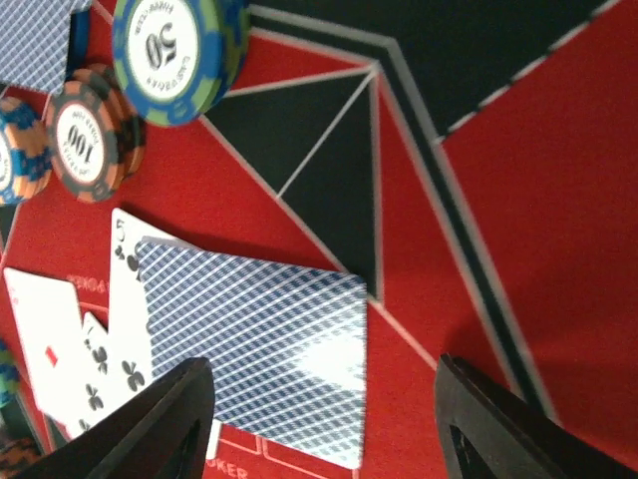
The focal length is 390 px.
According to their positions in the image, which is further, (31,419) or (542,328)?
(31,419)

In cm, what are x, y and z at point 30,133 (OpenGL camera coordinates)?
(-11.3, 4.2, -15.1)

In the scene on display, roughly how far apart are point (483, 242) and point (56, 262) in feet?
0.59

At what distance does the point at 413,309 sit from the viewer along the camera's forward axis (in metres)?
0.10

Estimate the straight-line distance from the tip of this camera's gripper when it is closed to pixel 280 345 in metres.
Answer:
0.03

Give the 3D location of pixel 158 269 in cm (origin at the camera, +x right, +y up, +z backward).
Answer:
(-5.6, -1.1, -13.7)

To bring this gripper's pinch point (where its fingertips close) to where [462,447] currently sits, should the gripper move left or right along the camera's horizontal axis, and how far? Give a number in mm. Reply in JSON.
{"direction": "right", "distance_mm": 30}

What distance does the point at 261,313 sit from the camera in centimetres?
12.0

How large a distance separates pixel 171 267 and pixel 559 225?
11.4 centimetres

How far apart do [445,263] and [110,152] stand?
4.27 inches

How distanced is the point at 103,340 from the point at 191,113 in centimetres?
12.0

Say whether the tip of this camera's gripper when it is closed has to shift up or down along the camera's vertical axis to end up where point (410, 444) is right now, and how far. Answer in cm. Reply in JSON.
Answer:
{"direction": "down", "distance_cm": 2.3}

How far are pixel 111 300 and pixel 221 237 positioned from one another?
6.9cm

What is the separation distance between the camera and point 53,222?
17.0 cm

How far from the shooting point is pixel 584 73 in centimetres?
7.1

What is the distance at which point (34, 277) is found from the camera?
189mm

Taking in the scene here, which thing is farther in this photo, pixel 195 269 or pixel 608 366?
pixel 195 269

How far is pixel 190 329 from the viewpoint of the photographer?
0.450ft

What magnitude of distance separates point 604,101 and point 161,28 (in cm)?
10.1

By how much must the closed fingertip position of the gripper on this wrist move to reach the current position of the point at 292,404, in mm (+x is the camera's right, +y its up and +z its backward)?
(-9, -18, -28)

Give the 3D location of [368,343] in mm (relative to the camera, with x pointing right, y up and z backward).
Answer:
(14, -29, -106)

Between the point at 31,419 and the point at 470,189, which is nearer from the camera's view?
the point at 470,189

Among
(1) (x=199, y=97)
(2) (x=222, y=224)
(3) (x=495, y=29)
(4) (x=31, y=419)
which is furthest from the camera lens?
(4) (x=31, y=419)

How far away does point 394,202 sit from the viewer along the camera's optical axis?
94 mm

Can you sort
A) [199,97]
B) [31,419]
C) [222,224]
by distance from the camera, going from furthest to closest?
[31,419] → [222,224] → [199,97]

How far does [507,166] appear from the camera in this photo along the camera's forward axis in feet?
0.26

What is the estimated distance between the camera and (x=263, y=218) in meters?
0.11
